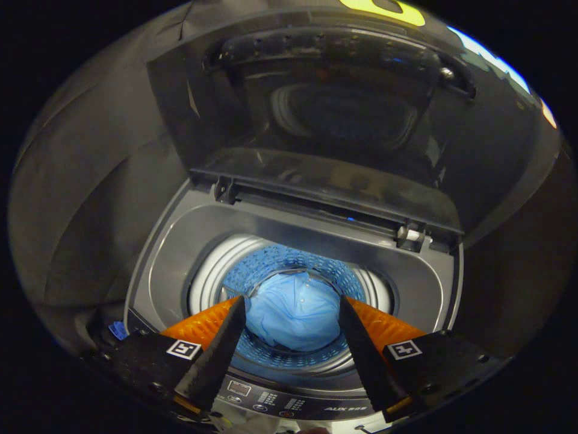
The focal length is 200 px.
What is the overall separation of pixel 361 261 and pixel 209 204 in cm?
21.0

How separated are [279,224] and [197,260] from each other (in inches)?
5.85

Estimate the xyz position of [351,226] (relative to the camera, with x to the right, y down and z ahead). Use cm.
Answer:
(6.7, 1.1, 20.1)

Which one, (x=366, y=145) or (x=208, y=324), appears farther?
(x=366, y=145)

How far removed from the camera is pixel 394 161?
13.5cm

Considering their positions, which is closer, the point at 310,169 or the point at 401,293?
the point at 310,169

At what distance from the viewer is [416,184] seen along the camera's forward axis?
5.58 inches

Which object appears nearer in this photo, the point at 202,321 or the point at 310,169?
the point at 202,321

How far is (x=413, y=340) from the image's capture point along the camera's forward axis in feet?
0.204

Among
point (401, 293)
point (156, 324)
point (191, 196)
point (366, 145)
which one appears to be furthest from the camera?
point (191, 196)

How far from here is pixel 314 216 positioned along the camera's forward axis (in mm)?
215

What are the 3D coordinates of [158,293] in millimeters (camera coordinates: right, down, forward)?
(-167, 107, 191)

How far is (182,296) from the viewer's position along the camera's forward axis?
22.2 centimetres

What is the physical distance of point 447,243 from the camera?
171 mm

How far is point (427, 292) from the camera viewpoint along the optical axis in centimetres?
16.6

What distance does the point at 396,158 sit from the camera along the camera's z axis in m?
0.132

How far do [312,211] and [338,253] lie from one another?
0.218 ft

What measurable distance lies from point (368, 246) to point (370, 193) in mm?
64

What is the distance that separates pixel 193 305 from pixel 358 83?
13.18 inches

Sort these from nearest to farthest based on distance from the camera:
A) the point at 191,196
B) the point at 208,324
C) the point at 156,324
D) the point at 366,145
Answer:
the point at 208,324, the point at 366,145, the point at 156,324, the point at 191,196

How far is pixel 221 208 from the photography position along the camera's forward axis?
0.802 feet

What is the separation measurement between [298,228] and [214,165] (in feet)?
0.448

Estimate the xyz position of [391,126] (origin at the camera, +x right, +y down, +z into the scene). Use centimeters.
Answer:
(7.1, -7.4, 11.2)
